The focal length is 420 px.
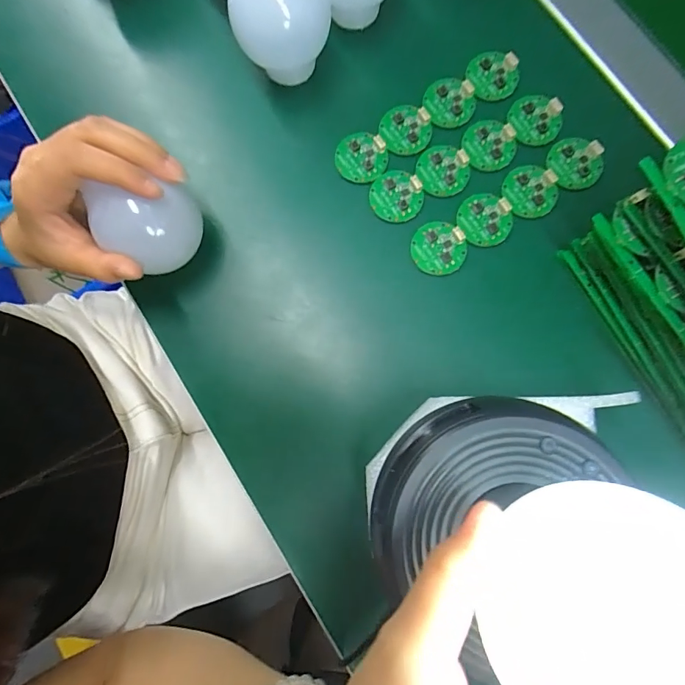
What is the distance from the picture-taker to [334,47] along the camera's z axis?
277 millimetres

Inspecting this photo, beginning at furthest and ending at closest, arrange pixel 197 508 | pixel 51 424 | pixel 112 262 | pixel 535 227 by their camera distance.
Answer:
pixel 51 424 → pixel 197 508 → pixel 535 227 → pixel 112 262

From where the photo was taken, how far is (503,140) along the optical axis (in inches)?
10.85

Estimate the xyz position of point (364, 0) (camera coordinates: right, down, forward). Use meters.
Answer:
(0.015, -0.225, 0.274)

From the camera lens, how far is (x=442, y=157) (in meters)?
0.276

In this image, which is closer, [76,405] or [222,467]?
[222,467]

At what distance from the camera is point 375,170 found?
277 mm

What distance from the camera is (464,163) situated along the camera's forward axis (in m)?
0.274

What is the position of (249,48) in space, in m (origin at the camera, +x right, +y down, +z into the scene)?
(-0.059, -0.188, 0.265)

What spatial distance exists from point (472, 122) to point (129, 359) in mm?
373

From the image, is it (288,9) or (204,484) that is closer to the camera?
(288,9)

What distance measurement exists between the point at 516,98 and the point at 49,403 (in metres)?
0.639

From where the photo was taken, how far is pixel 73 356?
0.567m

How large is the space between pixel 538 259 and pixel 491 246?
0.031 metres

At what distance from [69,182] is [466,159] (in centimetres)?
23.3

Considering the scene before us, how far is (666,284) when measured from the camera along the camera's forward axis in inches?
8.30

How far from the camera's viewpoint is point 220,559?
411 mm

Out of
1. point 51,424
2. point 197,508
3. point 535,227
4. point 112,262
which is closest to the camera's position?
point 112,262

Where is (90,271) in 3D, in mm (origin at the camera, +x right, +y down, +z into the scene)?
(-140, -39, 230)

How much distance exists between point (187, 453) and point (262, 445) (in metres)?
0.140

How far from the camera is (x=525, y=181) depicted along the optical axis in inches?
10.73

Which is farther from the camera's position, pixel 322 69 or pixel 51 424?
pixel 51 424

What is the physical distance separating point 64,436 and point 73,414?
1.36 inches
